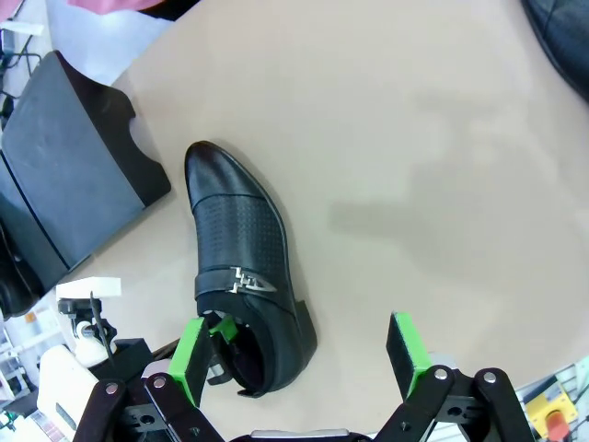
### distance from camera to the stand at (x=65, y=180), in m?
0.363 m

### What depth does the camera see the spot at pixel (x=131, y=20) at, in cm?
142.2 cm

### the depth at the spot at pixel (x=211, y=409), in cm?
46.7 cm

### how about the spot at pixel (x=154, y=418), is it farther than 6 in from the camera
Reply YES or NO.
NO

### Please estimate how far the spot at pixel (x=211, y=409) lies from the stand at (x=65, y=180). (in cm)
40.3 cm

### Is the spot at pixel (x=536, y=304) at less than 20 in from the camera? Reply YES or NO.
YES

